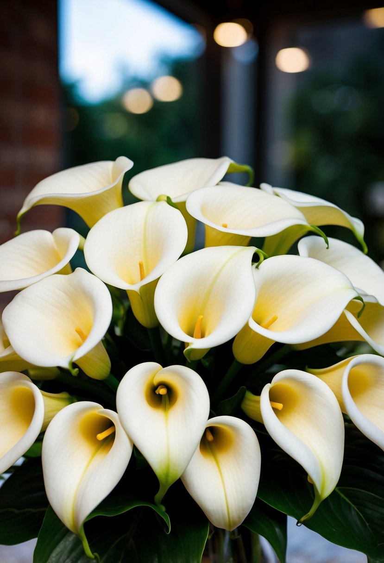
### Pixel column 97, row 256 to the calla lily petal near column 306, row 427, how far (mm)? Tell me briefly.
roughly 240 mm

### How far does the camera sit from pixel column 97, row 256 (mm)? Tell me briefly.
Estimated at 732 mm.

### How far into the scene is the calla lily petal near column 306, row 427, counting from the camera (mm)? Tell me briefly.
685 mm.

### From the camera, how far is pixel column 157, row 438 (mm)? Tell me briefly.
Somewhere near 637 mm.

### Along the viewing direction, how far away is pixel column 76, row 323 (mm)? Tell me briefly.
Estimated at 728 mm.

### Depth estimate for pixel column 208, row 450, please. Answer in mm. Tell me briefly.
717 mm or so.

